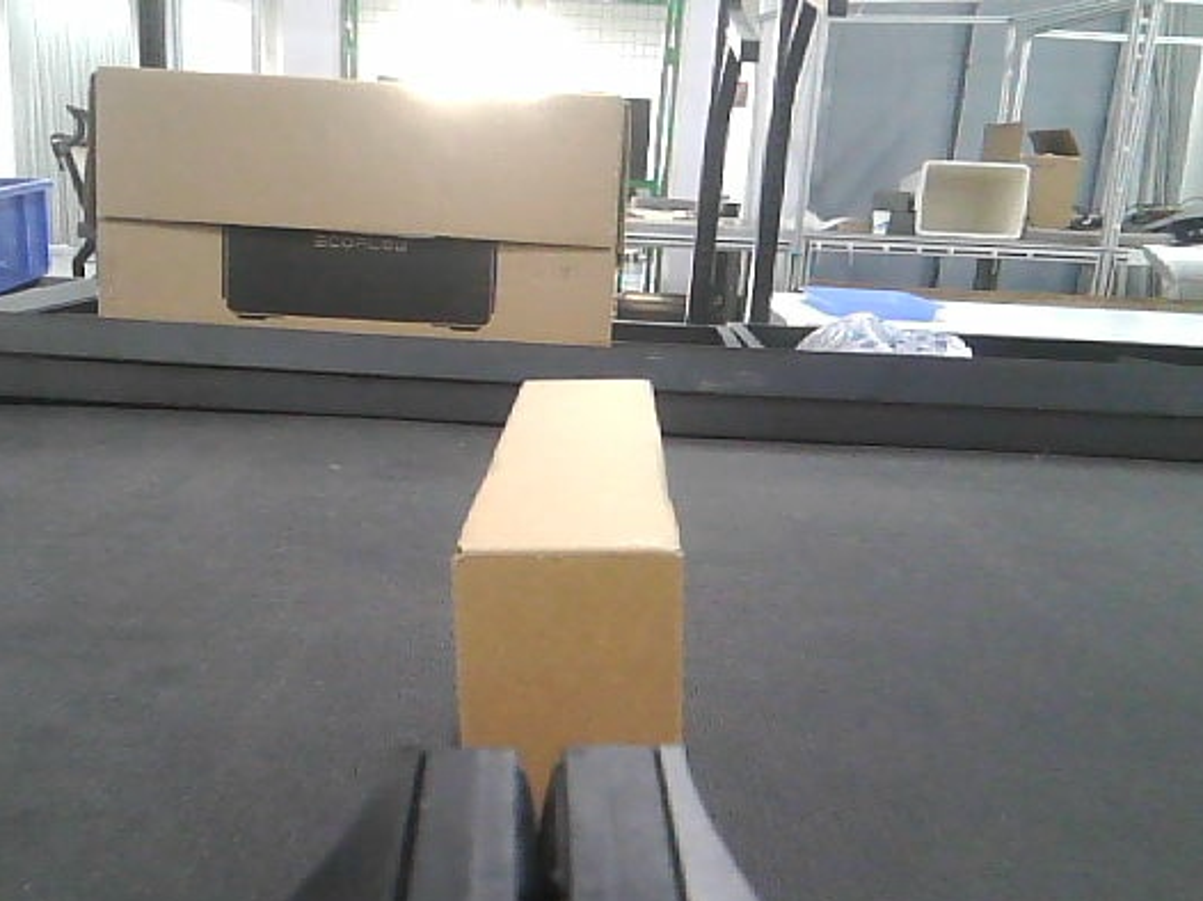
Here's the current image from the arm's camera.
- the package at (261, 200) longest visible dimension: 18.5 inches
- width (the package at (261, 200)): 8.5 inches
